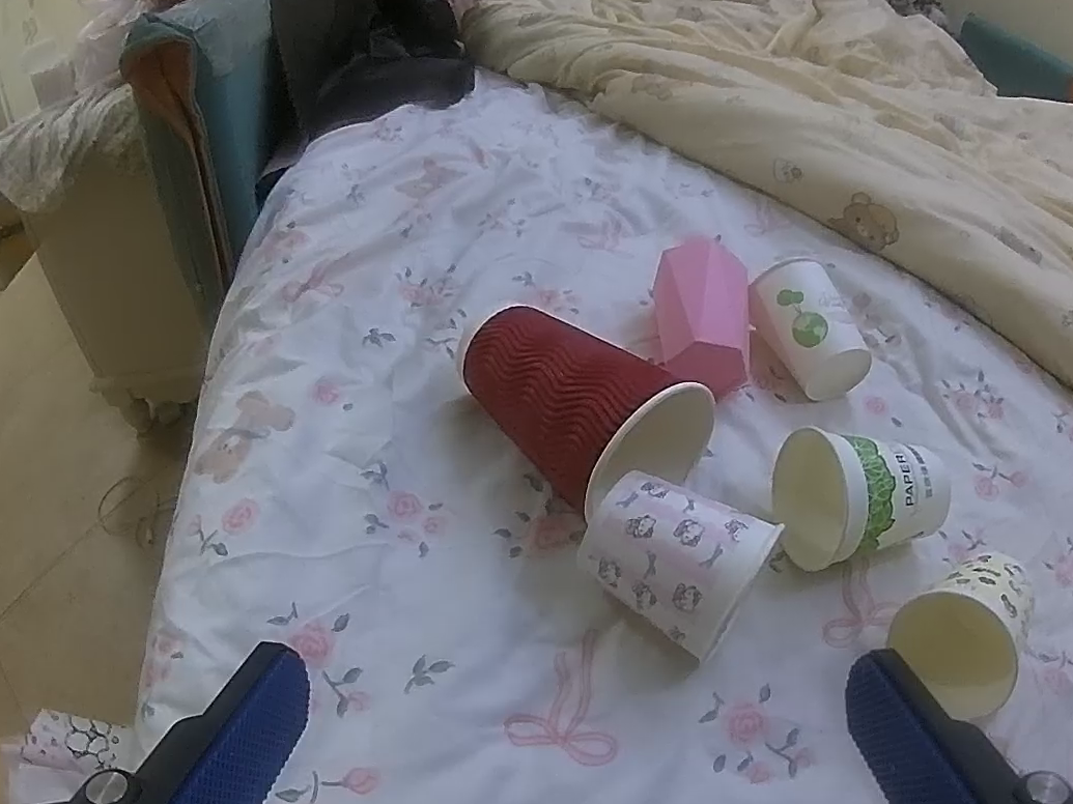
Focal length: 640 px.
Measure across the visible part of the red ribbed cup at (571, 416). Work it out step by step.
Actual size ≈ 13.2 cm
Edges: (461, 364), (685, 470)
Apparent size = √((685 − 461)² + (470 − 364)²) = 248 px
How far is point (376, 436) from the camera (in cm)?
33.9
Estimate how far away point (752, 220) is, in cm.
55.4
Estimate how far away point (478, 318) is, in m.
0.411
